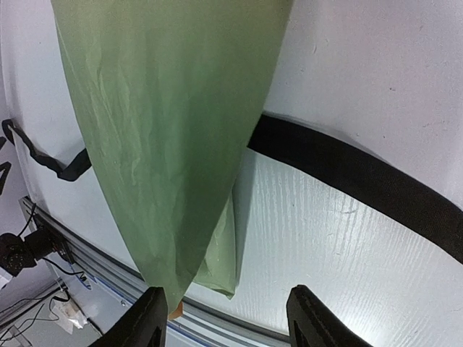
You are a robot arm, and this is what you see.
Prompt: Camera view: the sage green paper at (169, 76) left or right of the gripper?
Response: left

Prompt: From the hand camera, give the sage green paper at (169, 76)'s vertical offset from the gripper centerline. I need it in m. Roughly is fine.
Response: 0.08 up

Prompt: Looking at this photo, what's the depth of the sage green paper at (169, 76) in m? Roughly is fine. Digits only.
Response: 0.15

